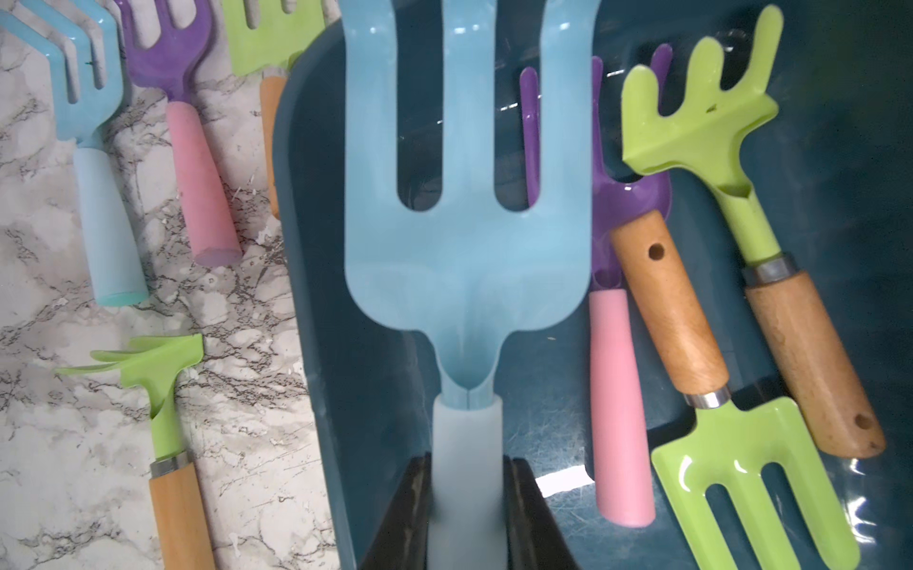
The light blue hand rake at (115, 271) doesn't move, so does the wooden handle at (642, 240) have to travel farther from the camera or closer to the camera to get to it?
farther
Taking the pink handle at (204, 204) as the fixed target, in which direction, right or left, must the wooden handle at (642, 240) travel within the frame?
left
Work out the camera-relative left/right, up/down and forward/back move that takes the light blue hand rake at (115, 271) to the spot where the pink handle at (204, 204) is. (Unit: millimetres) Roughly is fine. Use signs: + is right and down and forward.
68, -38, -12
